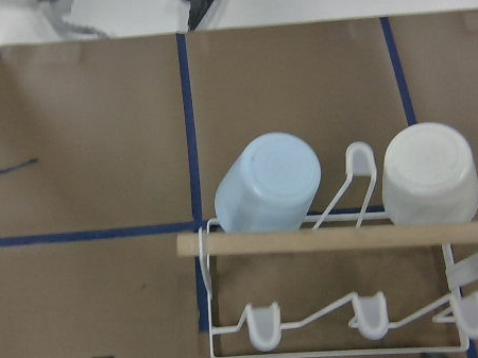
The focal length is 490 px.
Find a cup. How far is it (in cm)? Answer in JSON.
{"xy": [267, 188], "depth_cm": 33.3}
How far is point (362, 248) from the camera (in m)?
0.302
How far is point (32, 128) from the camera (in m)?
0.530
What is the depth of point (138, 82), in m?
0.547
